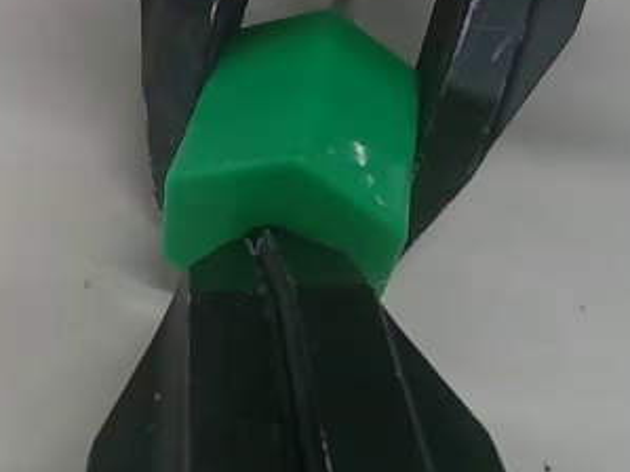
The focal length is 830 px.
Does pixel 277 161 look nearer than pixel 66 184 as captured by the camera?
Yes

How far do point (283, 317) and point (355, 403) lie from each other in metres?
0.01

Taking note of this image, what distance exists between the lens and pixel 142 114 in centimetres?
12.9

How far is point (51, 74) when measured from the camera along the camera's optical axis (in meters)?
0.13

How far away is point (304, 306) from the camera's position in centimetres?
7.6

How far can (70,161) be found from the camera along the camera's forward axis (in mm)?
122

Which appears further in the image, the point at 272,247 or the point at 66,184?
the point at 66,184

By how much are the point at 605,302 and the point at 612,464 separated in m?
0.02

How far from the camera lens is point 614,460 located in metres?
0.12

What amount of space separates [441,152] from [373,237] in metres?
0.02

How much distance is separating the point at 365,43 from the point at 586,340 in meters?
0.05

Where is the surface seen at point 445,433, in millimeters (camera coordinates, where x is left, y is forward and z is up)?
(-10, 67, -15)

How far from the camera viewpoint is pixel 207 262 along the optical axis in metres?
0.09

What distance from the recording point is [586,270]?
0.13 meters

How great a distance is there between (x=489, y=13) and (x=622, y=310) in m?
0.05

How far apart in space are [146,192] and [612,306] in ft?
0.23

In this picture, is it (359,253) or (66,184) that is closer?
(359,253)

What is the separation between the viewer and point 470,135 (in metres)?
0.11

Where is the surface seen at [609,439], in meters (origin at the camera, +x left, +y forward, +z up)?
(-0.039, 0.120, -0.027)

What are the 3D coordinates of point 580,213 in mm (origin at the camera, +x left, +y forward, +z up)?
(-41, 137, 4)

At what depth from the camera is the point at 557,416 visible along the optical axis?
119 mm
